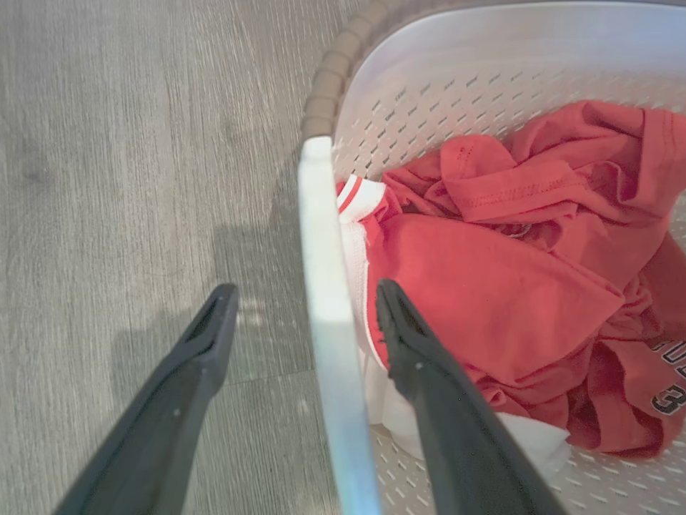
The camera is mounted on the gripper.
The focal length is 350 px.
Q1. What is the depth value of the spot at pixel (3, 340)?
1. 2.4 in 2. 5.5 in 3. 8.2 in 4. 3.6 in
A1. 3

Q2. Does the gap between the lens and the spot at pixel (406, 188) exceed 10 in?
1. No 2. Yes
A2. 1

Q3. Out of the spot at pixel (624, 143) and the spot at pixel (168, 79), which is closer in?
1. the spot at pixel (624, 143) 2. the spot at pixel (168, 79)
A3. 1

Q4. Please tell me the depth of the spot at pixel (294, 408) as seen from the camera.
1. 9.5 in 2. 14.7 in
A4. 1

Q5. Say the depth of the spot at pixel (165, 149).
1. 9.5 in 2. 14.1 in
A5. 1

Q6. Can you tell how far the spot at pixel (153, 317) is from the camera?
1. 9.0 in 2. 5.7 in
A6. 1

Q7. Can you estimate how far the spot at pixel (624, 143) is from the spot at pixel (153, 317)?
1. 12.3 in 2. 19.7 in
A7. 1

